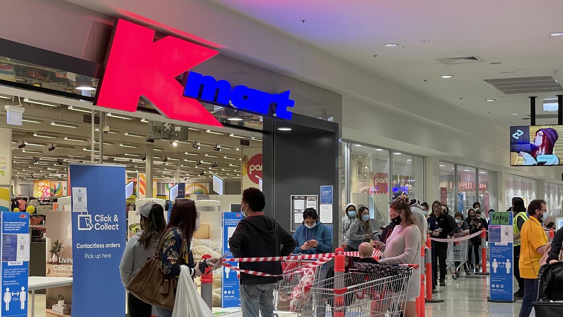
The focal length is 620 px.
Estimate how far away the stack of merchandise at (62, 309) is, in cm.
787.5
